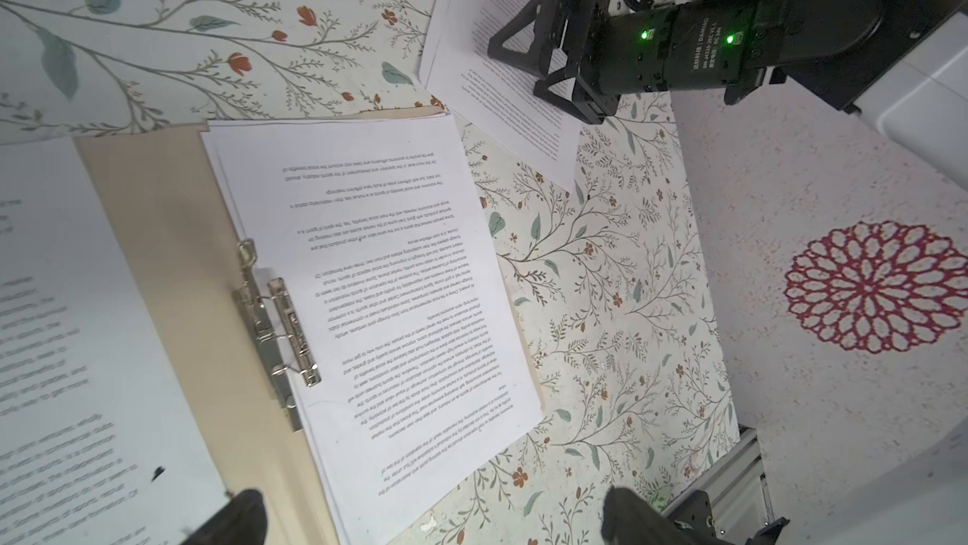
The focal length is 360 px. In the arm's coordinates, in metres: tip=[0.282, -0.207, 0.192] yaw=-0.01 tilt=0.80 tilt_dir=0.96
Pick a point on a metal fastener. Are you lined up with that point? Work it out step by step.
Metal fastener: at (275, 330)
Spot straight below the gripper: (302, 424)
Error right in the picture ≈ -0.022 m
Error up in the picture ≈ 0.060 m
Picture right, in the arm's axes = (cos(yaw), sin(yaw)) = (cos(-0.01), sin(-0.01)) = (1.000, -0.010)
Picture up, in the arm's axes = (-sin(yaw), cos(yaw)) = (0.010, 1.000)
Move = error right × picture right + error up × picture up = -0.022 × (1.000, -0.010) + 0.060 × (0.010, 1.000) = (-0.021, 0.060) m
New position = tip + move = (0.282, -0.207) + (-0.021, 0.060) = (0.261, -0.147) m
Length of the move = √((-0.021)² + 0.060²) = 0.064 m
Lined up (within 0.02 m)? 0.064 ≥ 0.02, so no
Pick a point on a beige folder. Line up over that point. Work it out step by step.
Beige folder: at (167, 252)
Spot straight below the gripper: (302, 424)
Error right in the picture ≈ -0.086 m
Error up in the picture ≈ 0.103 m
Picture right, in the arm's axes = (cos(yaw), sin(yaw)) = (cos(-0.01), sin(-0.01)) = (1.000, -0.010)
Picture up, in the arm's axes = (-sin(yaw), cos(yaw)) = (0.010, 1.000)
Move = error right × picture right + error up × picture up = -0.086 × (1.000, -0.010) + 0.103 × (0.010, 1.000) = (-0.085, 0.104) m
New position = tip + move = (0.282, -0.207) + (-0.085, 0.104) = (0.197, -0.103) m
Length of the move = √((-0.085)² + 0.104²) = 0.134 m
Lined up to begin with (within 0.02 m)? 0.134 ≥ 0.02, so no
